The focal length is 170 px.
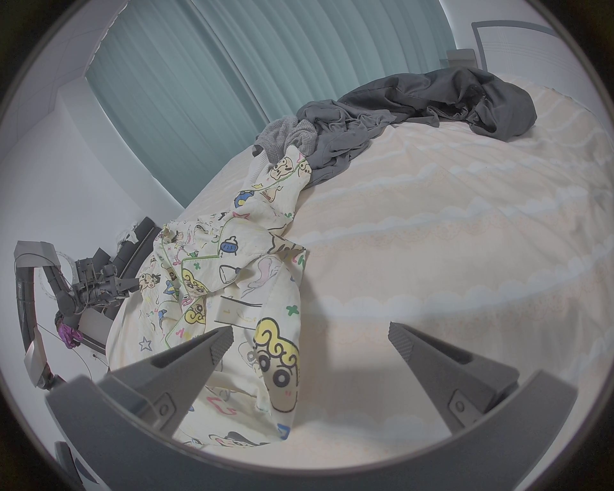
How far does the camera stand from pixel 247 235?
0.149m

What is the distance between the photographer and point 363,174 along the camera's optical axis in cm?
21.4

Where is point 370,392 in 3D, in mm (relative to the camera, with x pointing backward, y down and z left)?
(-72, 85, -37)

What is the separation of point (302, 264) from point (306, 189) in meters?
0.142

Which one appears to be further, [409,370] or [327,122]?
[327,122]

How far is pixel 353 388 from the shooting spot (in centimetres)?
7.7

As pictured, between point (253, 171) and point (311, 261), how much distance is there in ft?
0.900

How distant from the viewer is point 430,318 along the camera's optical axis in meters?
0.083

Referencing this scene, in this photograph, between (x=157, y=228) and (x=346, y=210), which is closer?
(x=346, y=210)

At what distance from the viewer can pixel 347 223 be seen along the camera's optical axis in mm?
168

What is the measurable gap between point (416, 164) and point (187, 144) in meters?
1.994

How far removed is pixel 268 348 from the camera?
0.269ft

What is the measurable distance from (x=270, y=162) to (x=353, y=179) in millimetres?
169

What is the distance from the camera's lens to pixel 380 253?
5.10 inches

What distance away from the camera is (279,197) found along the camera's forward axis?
0.719 feet

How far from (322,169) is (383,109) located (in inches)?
9.68

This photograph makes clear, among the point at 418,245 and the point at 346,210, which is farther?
the point at 346,210

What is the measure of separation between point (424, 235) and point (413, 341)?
0.091 metres

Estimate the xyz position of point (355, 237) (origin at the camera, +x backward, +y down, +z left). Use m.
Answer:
(-0.152, -0.007, -0.046)

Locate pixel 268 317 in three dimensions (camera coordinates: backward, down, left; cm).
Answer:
(-8.9, 4.1, 2.2)

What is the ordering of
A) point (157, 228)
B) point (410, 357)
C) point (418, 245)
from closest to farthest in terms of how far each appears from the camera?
1. point (410, 357)
2. point (418, 245)
3. point (157, 228)

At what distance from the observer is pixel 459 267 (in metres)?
0.091

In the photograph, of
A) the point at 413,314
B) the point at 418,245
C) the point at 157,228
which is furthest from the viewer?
the point at 157,228
